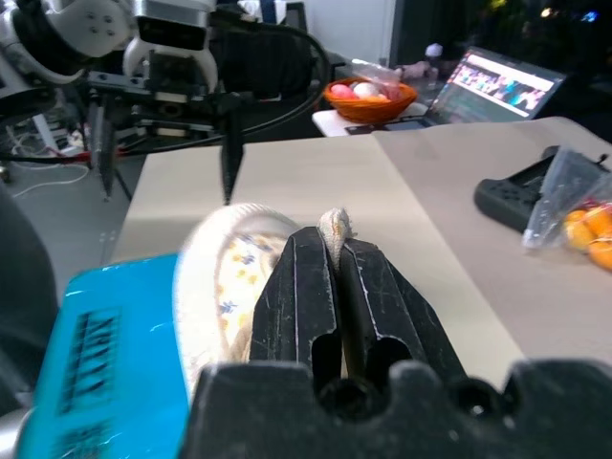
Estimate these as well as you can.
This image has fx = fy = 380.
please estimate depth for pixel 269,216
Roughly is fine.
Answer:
About 14 cm.
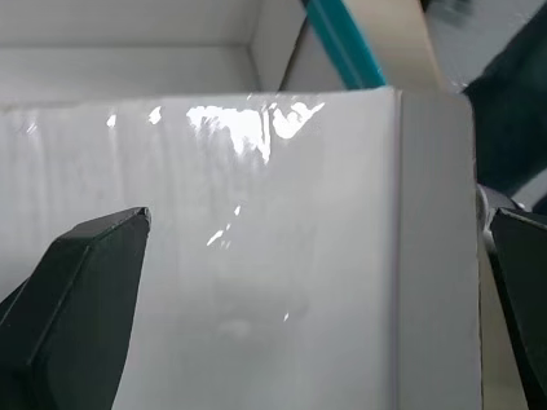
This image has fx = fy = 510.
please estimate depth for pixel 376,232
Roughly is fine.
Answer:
About 17 cm.
